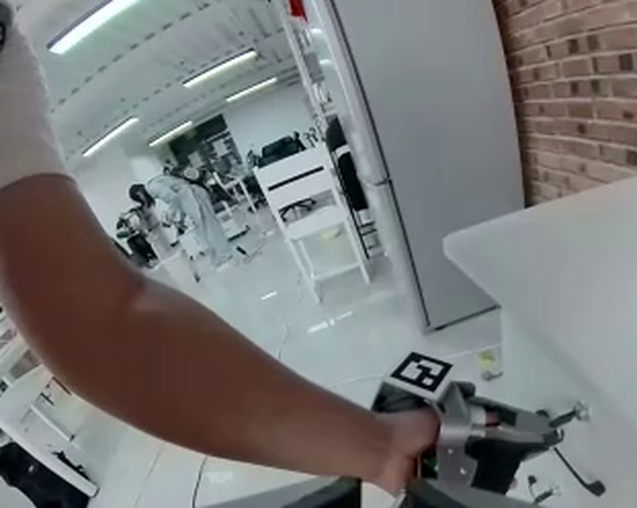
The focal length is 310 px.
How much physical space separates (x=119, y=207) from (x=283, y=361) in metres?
5.50

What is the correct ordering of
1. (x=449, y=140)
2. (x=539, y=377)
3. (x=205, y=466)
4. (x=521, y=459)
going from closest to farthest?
(x=521, y=459) < (x=539, y=377) < (x=449, y=140) < (x=205, y=466)

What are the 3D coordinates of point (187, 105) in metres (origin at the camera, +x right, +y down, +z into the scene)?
(-2.377, -2.706, 5.509)

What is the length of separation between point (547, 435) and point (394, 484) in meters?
0.17

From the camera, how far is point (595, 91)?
61.5 centimetres

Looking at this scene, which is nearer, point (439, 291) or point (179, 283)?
point (439, 291)

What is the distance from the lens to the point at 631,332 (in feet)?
0.43

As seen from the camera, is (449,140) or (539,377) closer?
(539,377)

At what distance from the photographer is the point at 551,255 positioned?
23.2cm

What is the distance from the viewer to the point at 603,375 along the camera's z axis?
119mm

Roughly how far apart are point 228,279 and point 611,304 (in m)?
3.27

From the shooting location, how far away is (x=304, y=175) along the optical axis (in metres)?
1.69

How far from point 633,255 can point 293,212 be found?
15.701ft

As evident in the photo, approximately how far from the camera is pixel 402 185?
1.04 meters

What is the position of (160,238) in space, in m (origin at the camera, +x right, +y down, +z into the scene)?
(-2.614, -0.321, 5.116)

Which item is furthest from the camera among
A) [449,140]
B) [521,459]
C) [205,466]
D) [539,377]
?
[205,466]

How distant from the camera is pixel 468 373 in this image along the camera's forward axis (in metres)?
0.99

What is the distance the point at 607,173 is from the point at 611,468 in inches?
34.40

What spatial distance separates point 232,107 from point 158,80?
53.98 inches

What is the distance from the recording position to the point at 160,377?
0.21 m

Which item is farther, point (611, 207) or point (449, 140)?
point (449, 140)

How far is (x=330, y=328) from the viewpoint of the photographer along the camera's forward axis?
64.76 inches

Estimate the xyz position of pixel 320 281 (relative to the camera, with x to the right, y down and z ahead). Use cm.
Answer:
(1.2, 19.5, 223.4)
